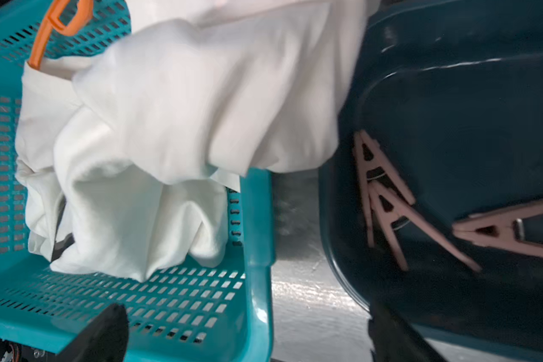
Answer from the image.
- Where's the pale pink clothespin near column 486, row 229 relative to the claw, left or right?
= right
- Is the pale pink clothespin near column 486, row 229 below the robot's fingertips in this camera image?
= no
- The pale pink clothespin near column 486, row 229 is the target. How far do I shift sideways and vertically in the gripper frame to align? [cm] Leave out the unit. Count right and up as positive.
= [15.2, -3.0]
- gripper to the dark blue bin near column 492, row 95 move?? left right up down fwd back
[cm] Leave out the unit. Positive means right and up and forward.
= [15.8, 3.8, 11.7]
